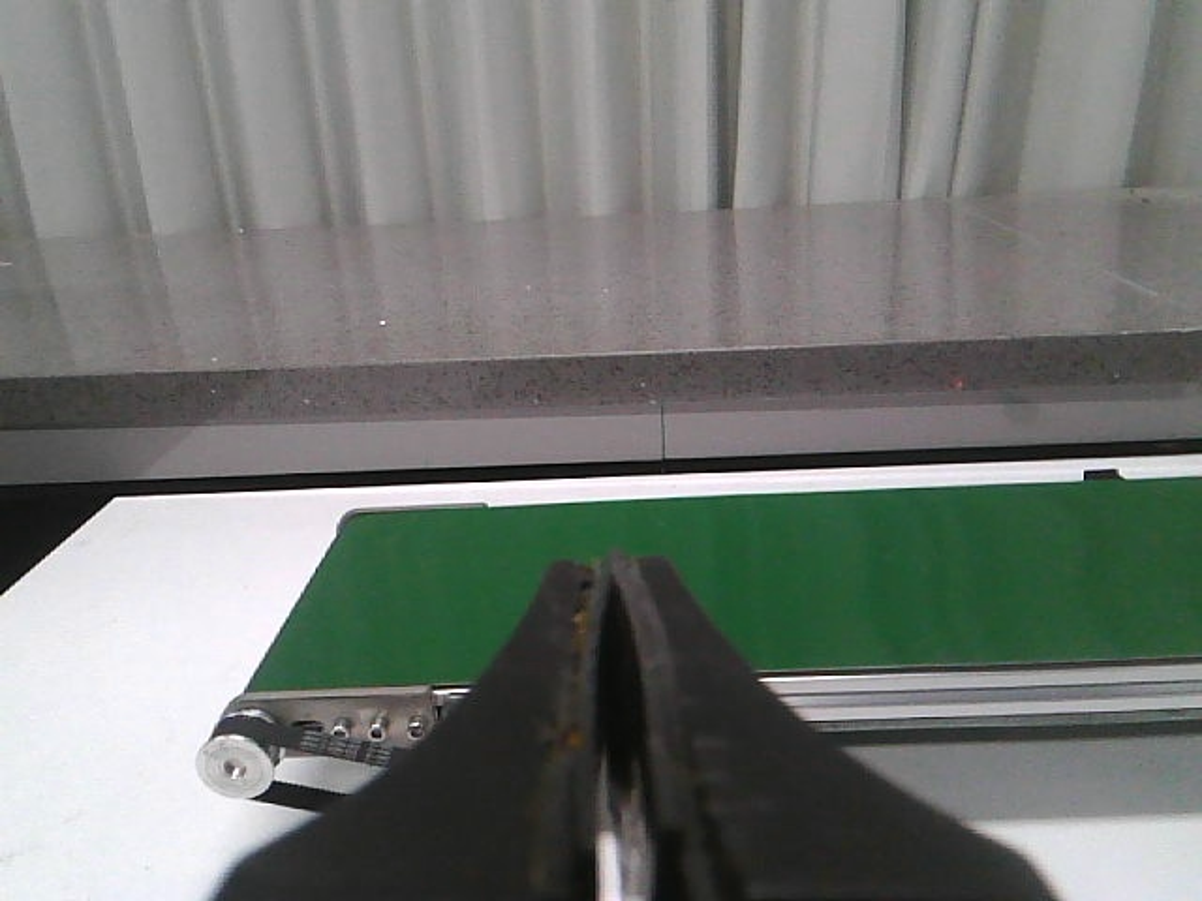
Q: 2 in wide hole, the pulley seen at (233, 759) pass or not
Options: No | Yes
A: Yes
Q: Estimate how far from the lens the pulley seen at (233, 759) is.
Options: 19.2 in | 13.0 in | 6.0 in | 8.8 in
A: 13.0 in
